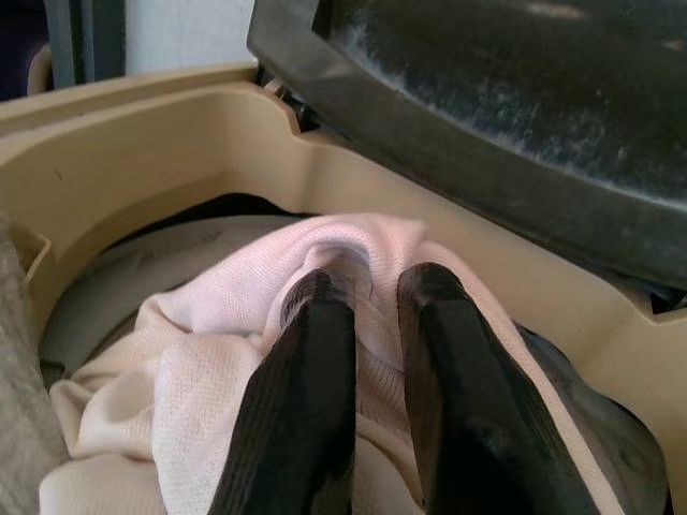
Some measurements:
- the surface at 237,366 range from camera: 9.8cm
- depth at the dark raised lid at 514,119: 28.6cm
- depth order the surface at 404,340 vs the surface at 123,131 - farther: the surface at 123,131
- lens-to-surface at 500,43 distance: 27.6cm
- viewer distance to the surface at 74,195: 24.9cm
- depth reading for the surface at 543,91: 27.5cm
- lens-to-surface at 116,235 distance: 28.6cm
- the dark raised lid at 514,119 to the surface at 543,91 straight line: 2.3cm
